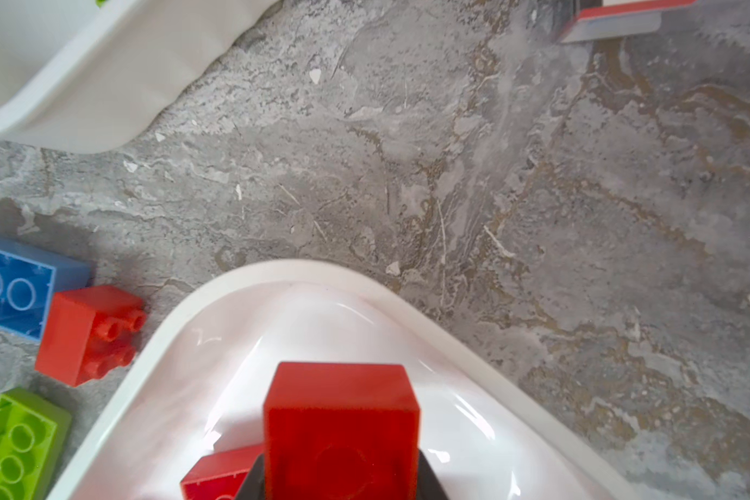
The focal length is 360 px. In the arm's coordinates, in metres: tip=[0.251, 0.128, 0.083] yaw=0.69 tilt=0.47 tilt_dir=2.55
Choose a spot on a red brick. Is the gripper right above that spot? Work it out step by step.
Red brick: at (343, 453)
Spot straight below the gripper: (327, 472)
Error right in the image ≈ 0.006 m
Error up in the image ≈ 0.015 m
Image right, in the arm's axes = (cos(yaw), sin(yaw)) = (cos(0.69), sin(0.69)) = (0.771, 0.637)
Image up, in the arm's axes = (-sin(yaw), cos(yaw)) = (-0.637, 0.771)
Move = error right × image right + error up × image up = 0.006 × (0.771, 0.637) + 0.015 × (-0.637, 0.771) = (-0.005, 0.015) m
Target = tip + move = (0.251, 0.128) + (-0.005, 0.015) = (0.246, 0.143) m
Length of the move = √((-0.005)² + 0.015²) = 0.016 m
Lined up (within 0.02 m)? 0.016 < 0.02, so yes
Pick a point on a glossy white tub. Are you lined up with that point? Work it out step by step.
Glossy white tub: at (286, 271)
Spot straight below the gripper: (327, 472)
Error right in the image ≈ -0.012 m
Error up in the image ≈ 0.048 m
Image right, in the arm's axes = (cos(yaw), sin(yaw)) = (cos(0.69), sin(0.69)) = (0.771, 0.637)
Image up, in the arm's axes = (-sin(yaw), cos(yaw)) = (-0.637, 0.771)
Move = error right × image right + error up × image up = -0.012 × (0.771, 0.637) + 0.048 × (-0.637, 0.771) = (-0.040, 0.029) m
Target = tip + move = (0.251, 0.128) + (-0.040, 0.029) = (0.211, 0.157) m
Length of the move = √((-0.040)² + 0.029²) = 0.049 m
Lined up (within 0.02 m)? 0.049 ≥ 0.02, so no
